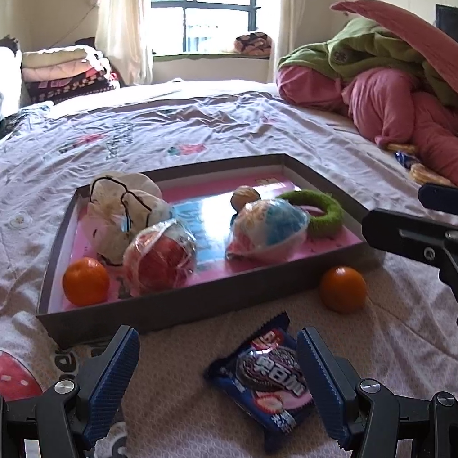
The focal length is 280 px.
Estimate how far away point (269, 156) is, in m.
0.384
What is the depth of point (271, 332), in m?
0.172
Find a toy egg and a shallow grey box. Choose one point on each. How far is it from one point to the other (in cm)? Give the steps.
Toy egg: at (243, 195), depth ~ 28.9 cm
Shallow grey box: at (96, 323), depth ~ 17.5 cm
Offset in the image plane ~ 15.7 cm
Depth offset = 28.9 - 17.5 = 11.4 cm
Total distance = sqrt(offset in the image plane**2 + depth offset**2) = sqrt(15.7**2 + 11.4**2) = 19.4 cm
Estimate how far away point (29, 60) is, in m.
1.111
